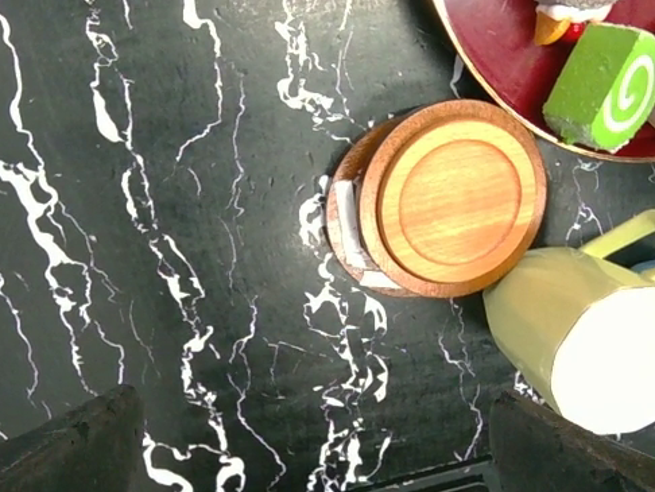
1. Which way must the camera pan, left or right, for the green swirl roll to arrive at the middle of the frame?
Right
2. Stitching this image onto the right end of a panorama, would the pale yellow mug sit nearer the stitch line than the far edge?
No
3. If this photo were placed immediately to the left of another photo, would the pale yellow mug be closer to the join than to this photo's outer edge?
Yes
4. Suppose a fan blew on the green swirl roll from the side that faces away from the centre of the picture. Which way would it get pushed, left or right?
Left
